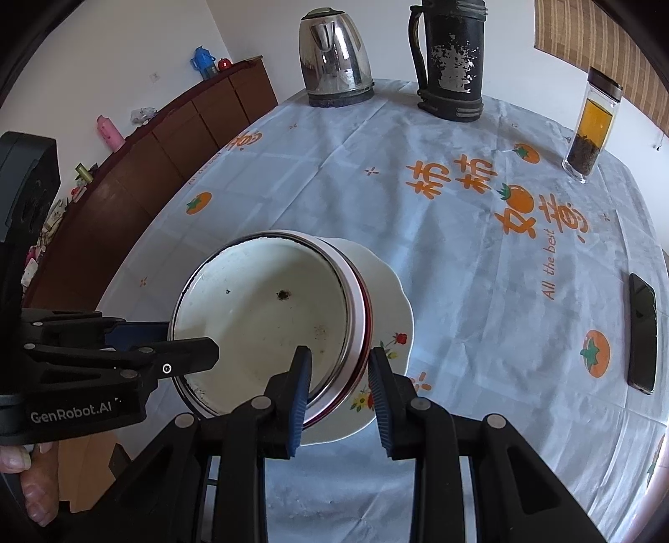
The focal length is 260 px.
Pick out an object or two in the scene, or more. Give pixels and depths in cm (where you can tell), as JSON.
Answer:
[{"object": "steel kettle", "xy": [334, 62]}, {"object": "clear tea bottle", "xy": [591, 125]}, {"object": "worn black thermos", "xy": [452, 62]}, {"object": "tablecloth", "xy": [460, 272], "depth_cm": 23.8}, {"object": "phone", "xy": [642, 334]}, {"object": "white flowered plate", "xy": [388, 292], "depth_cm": 20.0}]

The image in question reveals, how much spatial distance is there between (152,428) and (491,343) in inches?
14.98

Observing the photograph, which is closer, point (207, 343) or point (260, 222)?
point (207, 343)

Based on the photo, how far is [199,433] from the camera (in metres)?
0.06

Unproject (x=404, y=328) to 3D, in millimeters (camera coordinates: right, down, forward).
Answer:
(49, 30, 181)

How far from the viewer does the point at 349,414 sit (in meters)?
0.17

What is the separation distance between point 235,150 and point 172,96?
7.011ft

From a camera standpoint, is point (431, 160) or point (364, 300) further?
point (431, 160)

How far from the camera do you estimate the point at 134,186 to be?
128.6cm

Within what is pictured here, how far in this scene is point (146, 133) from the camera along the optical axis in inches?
46.00

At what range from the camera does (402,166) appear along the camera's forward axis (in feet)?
1.07

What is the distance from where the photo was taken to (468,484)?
0.14 m

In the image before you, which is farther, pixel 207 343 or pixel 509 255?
pixel 509 255

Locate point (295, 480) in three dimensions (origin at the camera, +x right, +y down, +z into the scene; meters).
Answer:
(-0.036, 0.168, 0.175)

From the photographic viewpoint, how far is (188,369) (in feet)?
0.37

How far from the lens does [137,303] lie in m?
0.31

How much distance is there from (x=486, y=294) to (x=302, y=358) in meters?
0.20

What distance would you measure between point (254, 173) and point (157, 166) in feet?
5.52
